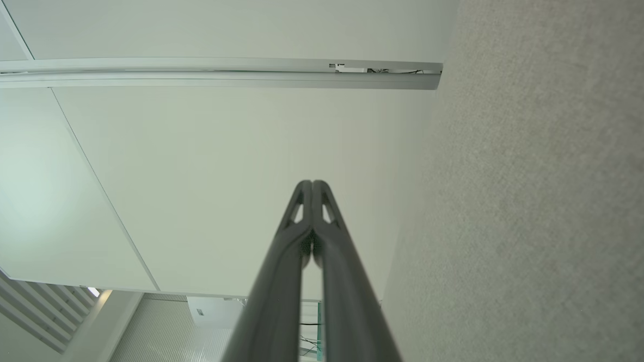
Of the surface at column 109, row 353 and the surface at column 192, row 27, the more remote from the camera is the surface at column 109, row 353.
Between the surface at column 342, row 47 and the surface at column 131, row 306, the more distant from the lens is the surface at column 131, row 306.
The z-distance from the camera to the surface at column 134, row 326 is 251cm.
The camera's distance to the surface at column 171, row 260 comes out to 106cm.
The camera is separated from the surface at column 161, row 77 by 64cm.
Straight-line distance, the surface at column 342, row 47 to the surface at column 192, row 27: 34cm.
